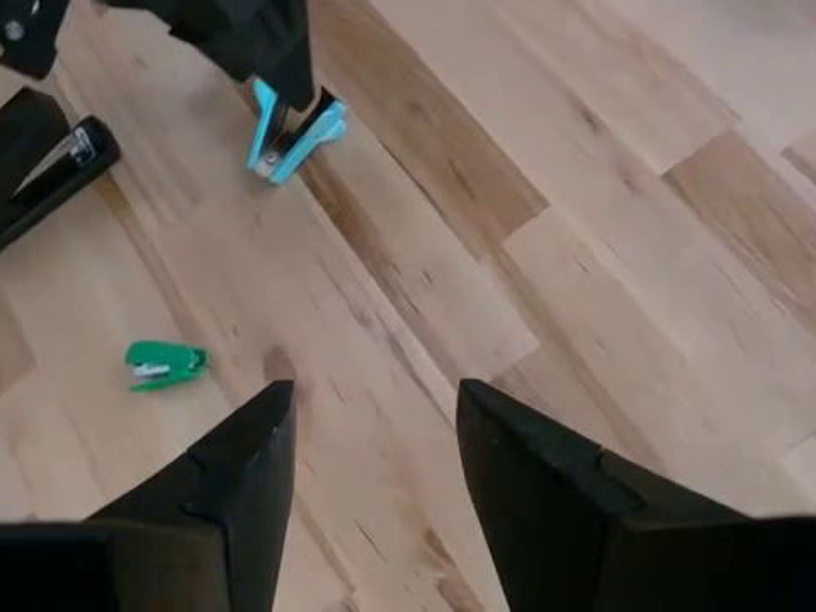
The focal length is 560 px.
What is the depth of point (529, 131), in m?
0.271
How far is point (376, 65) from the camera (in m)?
0.299
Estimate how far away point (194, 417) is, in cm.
28.7
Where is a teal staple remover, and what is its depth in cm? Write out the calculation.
Position in the image: (284, 145)
Edge pixels: (257, 131), (340, 136)
Size in pixels = √((340 - 257)² + (136 - 131)²) = 83 px
Real size ≈ 4.4 cm
Distance from the camera = focal length × real size / size in pixels = 560 × 4.4 / 83 = 29.7 cm
